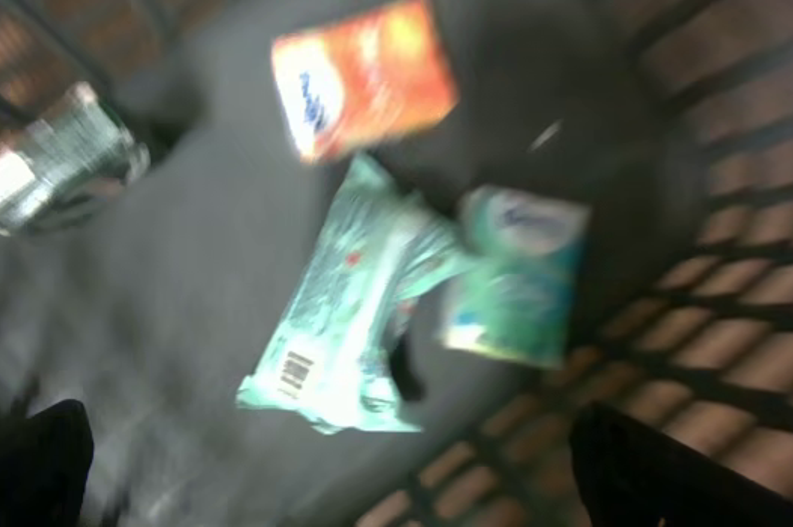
<question>vertical offset, wrist-cam image, gripper line to the orange-red packet @ 362,74
Use meters.</question>
<answer>0.049 m up</answer>
<question>Measured only along the gripper's pointing direction, how far away from the fingertips is the teal packet @ 389,253, in meters?</question>
<answer>0.120 m</answer>
<question>If the jaws kept going straight ahead, would they pass within 0.01 m of the teal packet @ 389,253?</question>
<answer>no</answer>
<question>what's the side-to-side gap from the fingers to the orange-red packet @ 362,74
Use meters.</question>
<answer>0.016 m right</answer>
